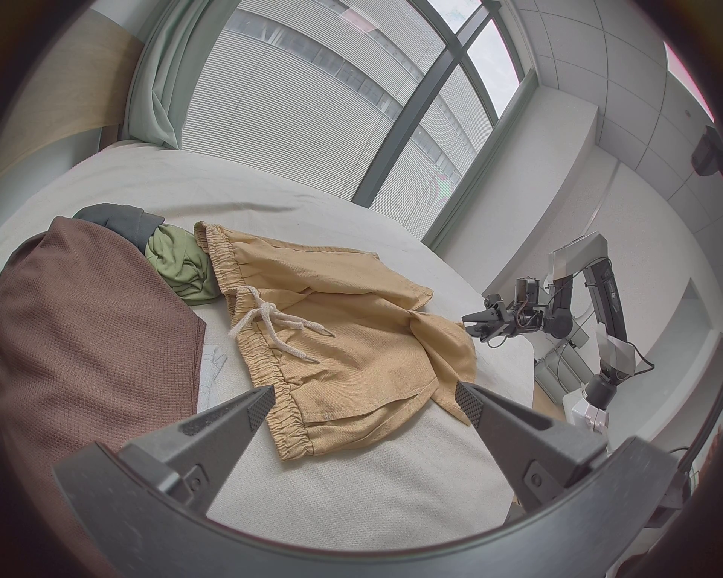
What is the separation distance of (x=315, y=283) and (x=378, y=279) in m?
0.21

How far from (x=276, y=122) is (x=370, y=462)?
4.431 ft

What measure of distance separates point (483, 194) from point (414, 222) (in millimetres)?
816

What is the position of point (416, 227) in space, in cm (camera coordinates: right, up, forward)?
(57.5, 64.2, 192.1)

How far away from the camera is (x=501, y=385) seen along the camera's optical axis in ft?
1.26

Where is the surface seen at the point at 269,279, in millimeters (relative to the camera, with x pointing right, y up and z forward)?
(-111, 13, 223)

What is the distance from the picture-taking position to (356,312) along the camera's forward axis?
29.8 centimetres

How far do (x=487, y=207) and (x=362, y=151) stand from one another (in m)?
1.38

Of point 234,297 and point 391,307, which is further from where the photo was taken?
point 391,307

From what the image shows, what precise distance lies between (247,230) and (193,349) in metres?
0.28

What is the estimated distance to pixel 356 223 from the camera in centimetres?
84.2

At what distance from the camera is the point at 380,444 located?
0.17 meters

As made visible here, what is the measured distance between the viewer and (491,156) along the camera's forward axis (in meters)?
1.52

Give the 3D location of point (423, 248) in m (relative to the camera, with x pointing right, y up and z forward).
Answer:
(0.419, 0.274, 1.251)

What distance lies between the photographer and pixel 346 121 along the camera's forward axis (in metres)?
0.98

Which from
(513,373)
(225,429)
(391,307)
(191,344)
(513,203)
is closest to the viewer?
(225,429)

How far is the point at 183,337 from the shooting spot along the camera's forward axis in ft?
0.46

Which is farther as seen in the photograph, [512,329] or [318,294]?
[512,329]

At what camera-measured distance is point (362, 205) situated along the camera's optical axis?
4.640ft

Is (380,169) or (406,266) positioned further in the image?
(380,169)

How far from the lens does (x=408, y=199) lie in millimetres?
1614

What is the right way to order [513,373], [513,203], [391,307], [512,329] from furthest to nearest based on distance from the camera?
[513,203], [513,373], [512,329], [391,307]

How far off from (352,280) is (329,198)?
3.034 ft
